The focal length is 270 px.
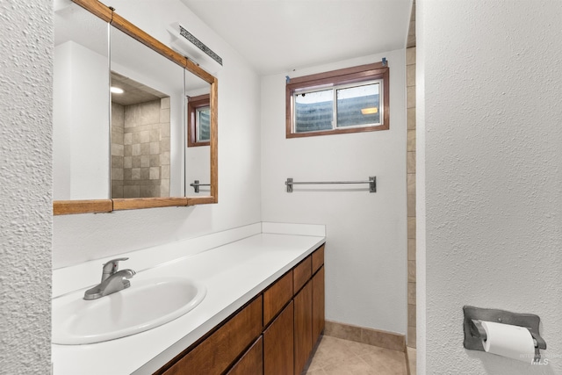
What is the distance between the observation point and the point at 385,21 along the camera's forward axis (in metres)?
1.84

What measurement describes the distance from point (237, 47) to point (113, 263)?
182cm

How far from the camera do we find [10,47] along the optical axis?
32 centimetres

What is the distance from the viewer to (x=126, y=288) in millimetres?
1112

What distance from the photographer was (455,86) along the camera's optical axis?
31.1 inches

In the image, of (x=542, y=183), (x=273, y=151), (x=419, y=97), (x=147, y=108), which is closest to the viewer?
(x=542, y=183)

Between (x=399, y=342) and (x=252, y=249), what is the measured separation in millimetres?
1434

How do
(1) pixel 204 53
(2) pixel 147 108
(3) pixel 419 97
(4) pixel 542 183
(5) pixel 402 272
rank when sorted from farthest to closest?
1. (5) pixel 402 272
2. (1) pixel 204 53
3. (2) pixel 147 108
4. (3) pixel 419 97
5. (4) pixel 542 183

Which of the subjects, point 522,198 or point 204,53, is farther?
point 204,53

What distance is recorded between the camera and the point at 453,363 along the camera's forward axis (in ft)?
2.60

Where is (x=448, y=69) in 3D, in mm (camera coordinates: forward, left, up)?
(796, -497, 350)

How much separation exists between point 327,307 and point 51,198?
2384 millimetres

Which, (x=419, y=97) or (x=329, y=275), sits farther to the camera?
(x=329, y=275)

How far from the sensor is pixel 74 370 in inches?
24.4

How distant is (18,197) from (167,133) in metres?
1.22

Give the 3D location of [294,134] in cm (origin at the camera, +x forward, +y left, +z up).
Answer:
(251, -13, 49)

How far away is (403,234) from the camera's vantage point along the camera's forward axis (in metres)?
2.14

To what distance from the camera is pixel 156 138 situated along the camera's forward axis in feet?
4.57

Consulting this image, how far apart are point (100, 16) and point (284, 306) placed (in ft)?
5.34

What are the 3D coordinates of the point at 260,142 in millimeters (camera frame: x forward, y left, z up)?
(2631, 203, 440)

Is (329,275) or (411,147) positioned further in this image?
(329,275)

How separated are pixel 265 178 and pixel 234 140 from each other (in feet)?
1.84

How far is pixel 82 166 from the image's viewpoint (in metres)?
1.06
